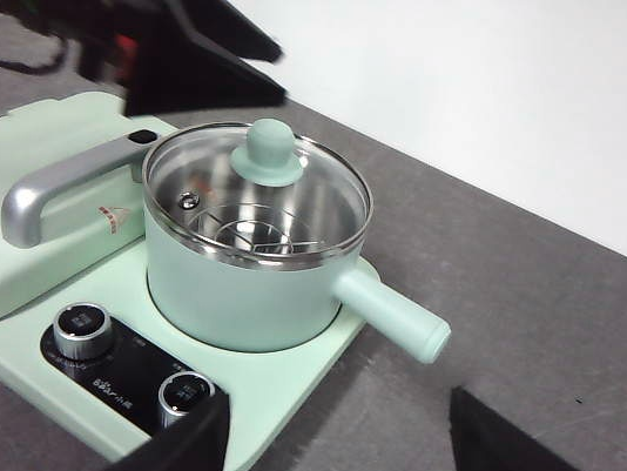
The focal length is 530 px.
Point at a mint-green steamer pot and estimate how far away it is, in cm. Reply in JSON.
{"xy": [234, 275], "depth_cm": 32.0}
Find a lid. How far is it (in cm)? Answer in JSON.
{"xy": [274, 173], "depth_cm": 34.3}
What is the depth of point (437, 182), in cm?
71.7
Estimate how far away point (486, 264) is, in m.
0.605
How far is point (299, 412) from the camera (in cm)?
40.8
